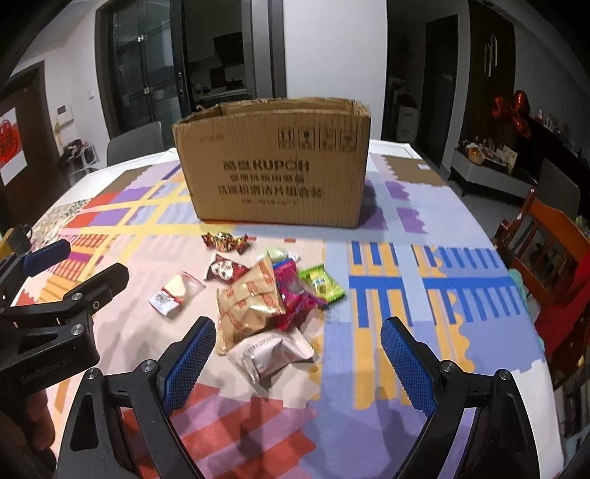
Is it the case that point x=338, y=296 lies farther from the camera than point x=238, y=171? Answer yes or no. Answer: no
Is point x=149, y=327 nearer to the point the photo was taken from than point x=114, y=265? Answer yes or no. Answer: no
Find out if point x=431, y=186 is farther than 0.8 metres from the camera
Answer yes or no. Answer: no
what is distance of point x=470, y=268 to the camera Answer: about 0.235 metres
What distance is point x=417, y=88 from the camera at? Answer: about 2.354 metres
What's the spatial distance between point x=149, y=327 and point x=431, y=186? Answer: about 0.516 metres
